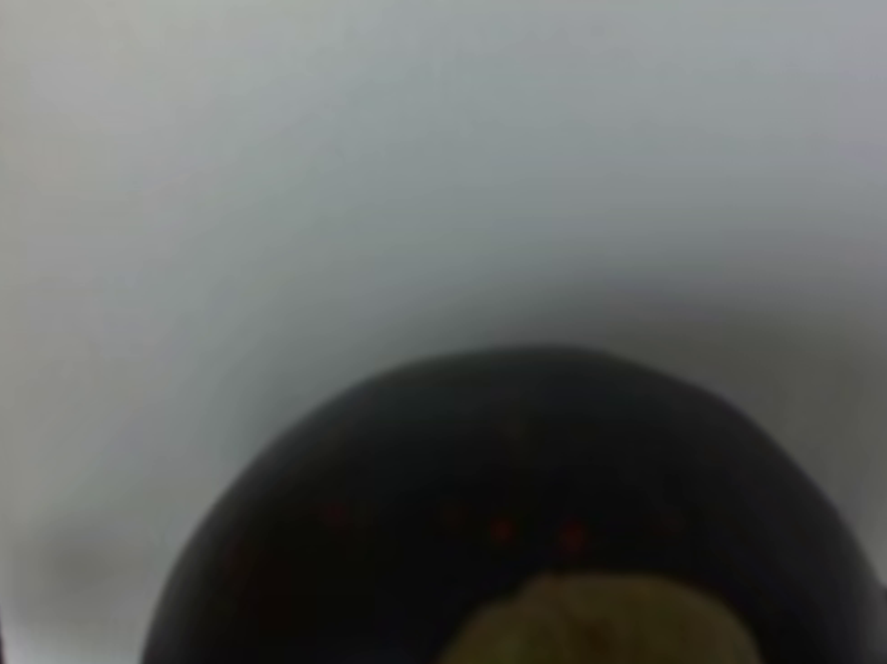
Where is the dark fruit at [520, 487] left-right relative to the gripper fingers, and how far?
For the dark fruit at [520, 487]: 0.3 in to the right.
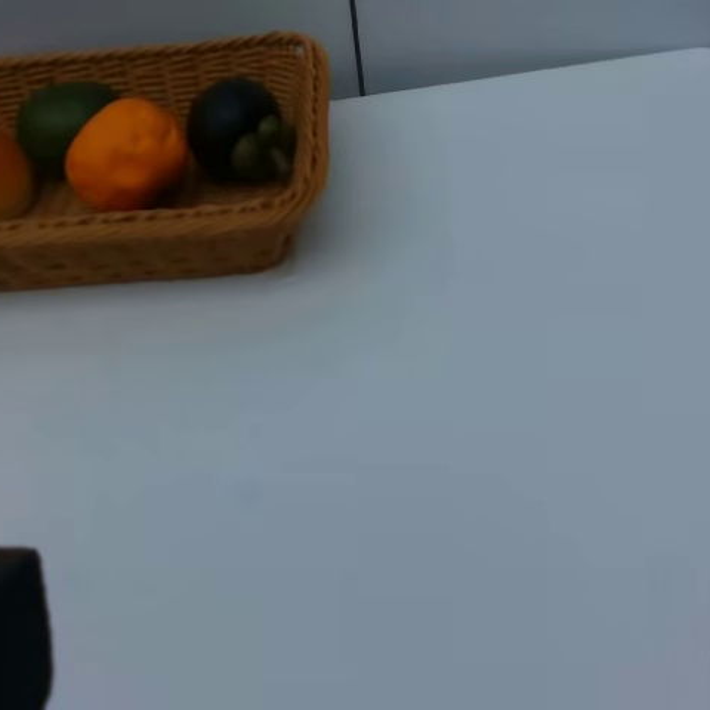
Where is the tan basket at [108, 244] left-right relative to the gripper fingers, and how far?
For the tan basket at [108, 244]: 5.1 in to the left.
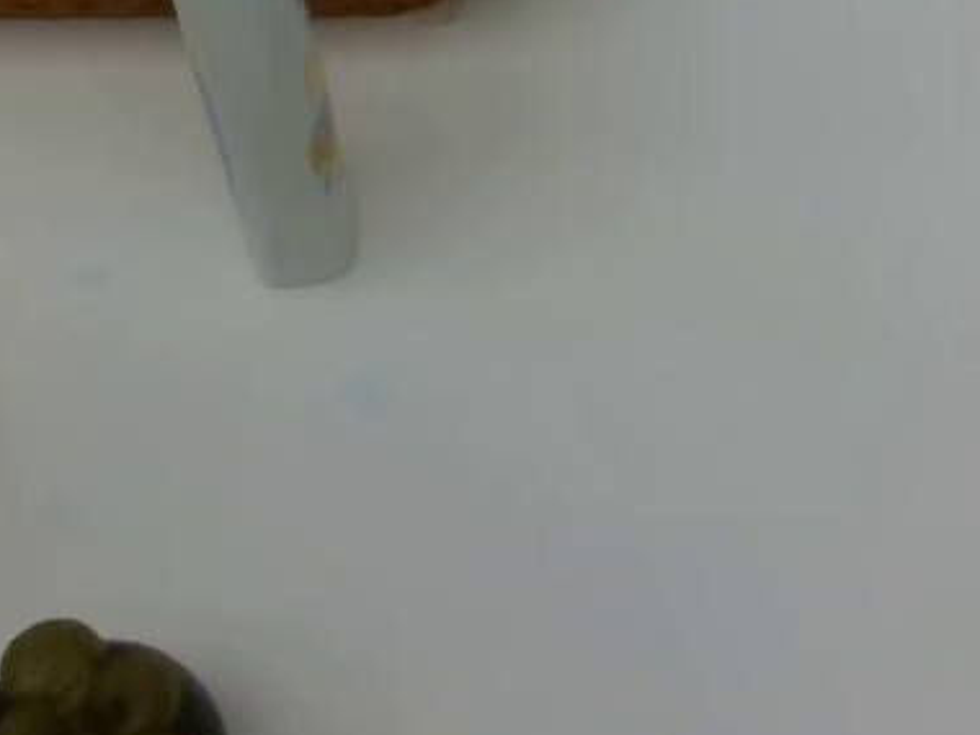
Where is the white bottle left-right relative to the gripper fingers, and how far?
For the white bottle: 2.0 in to the left.
